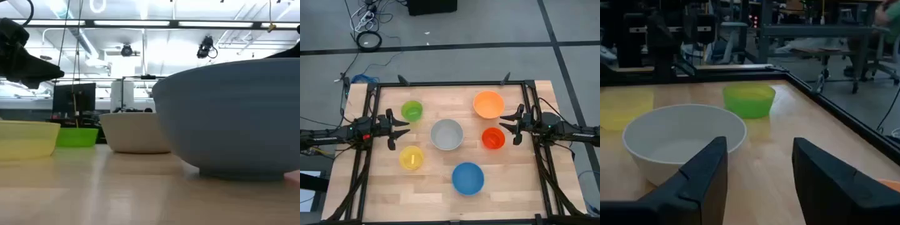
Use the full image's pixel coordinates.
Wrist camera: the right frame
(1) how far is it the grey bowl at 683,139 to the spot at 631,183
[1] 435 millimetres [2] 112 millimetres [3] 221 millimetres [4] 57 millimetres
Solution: [2] 112 millimetres
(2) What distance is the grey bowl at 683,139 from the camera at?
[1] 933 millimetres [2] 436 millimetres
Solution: [2] 436 millimetres
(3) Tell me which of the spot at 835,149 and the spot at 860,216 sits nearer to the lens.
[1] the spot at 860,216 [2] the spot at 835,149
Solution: [1] the spot at 860,216
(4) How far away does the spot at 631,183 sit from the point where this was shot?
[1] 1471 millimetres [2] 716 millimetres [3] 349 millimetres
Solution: [3] 349 millimetres
